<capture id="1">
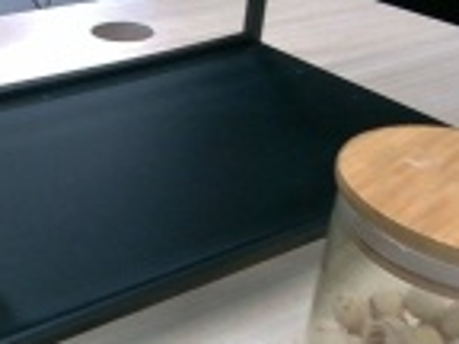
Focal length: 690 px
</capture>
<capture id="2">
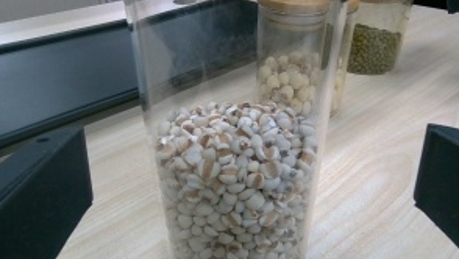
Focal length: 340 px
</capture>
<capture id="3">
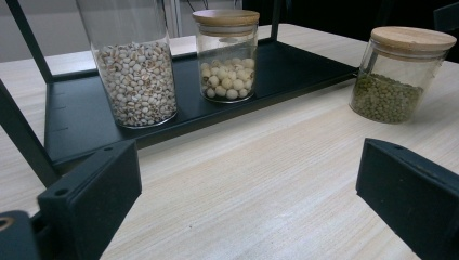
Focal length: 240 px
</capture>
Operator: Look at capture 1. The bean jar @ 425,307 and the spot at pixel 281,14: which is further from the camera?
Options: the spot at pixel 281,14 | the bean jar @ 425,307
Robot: the spot at pixel 281,14
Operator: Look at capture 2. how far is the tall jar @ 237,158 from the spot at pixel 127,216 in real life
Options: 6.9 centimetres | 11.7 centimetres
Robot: 11.7 centimetres
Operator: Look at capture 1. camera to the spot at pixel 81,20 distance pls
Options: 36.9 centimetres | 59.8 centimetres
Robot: 59.8 centimetres
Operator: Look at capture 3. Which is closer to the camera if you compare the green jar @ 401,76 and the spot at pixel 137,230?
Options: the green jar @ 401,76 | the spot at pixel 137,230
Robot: the spot at pixel 137,230
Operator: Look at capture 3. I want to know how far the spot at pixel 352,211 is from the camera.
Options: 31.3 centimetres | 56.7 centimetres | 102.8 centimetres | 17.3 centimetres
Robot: 17.3 centimetres
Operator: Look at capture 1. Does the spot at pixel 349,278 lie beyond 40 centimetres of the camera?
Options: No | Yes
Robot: No
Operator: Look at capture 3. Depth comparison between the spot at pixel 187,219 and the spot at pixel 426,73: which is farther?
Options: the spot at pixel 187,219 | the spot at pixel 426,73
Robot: the spot at pixel 426,73
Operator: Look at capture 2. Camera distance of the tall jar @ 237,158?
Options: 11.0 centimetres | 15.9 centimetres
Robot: 11.0 centimetres
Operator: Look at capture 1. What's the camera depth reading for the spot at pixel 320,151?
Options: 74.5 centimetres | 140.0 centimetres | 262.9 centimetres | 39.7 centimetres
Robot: 39.7 centimetres
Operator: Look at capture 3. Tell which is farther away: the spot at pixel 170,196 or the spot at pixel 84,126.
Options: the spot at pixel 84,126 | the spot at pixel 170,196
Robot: the spot at pixel 84,126
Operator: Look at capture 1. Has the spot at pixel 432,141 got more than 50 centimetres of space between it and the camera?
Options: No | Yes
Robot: No
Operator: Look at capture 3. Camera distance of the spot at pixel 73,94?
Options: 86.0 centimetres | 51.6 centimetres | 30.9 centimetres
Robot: 30.9 centimetres
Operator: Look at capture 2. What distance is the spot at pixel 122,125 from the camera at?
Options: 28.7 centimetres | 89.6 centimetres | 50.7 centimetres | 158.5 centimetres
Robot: 28.7 centimetres
